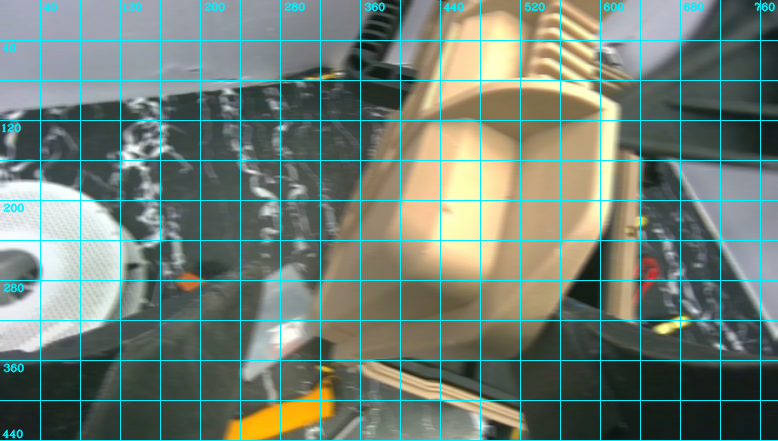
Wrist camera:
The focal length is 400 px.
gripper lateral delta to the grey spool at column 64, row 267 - left 12.0 inches
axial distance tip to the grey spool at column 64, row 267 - 5.1 inches
